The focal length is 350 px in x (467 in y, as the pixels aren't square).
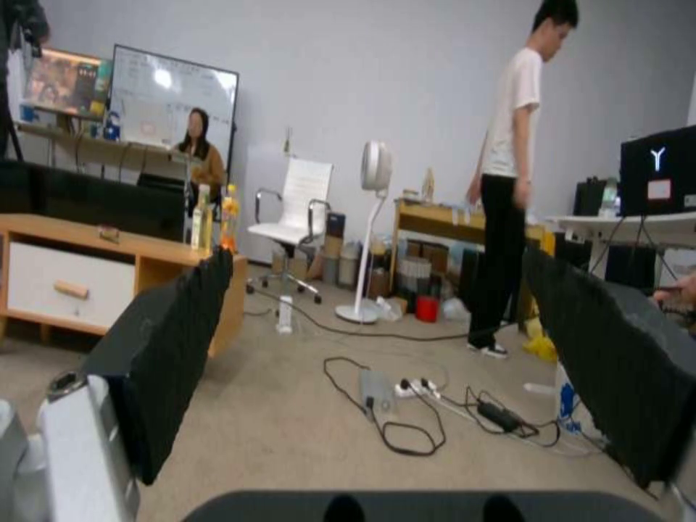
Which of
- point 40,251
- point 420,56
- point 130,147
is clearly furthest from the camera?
point 420,56

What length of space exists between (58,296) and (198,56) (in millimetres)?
3525

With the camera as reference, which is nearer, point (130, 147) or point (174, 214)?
point (174, 214)

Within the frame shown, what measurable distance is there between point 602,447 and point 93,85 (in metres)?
3.38

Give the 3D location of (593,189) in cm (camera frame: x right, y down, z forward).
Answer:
(271.1, -56.3, 393.4)

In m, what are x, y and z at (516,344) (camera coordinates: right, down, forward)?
(1.270, 0.505, 2.696)

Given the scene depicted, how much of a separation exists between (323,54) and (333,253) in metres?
1.79

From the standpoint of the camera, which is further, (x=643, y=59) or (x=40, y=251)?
(x=643, y=59)

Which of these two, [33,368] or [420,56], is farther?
[420,56]

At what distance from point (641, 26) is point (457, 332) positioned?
381.5cm

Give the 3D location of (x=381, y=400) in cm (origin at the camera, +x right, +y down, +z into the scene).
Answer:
(12.2, 42.5, 139.1)

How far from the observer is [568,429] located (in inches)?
59.10

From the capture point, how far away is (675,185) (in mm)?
1359

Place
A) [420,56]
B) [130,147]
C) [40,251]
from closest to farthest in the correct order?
[40,251]
[130,147]
[420,56]

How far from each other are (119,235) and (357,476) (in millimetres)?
1113

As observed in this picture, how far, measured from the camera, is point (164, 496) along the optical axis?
2.719 feet

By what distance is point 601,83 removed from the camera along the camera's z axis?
4151mm

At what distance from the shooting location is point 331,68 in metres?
4.09

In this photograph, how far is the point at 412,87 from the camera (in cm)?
409.0

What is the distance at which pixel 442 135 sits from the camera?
4.11 meters

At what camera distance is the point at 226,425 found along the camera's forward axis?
1.14 metres

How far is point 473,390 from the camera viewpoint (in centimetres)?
175.5

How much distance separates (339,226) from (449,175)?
1.42 metres
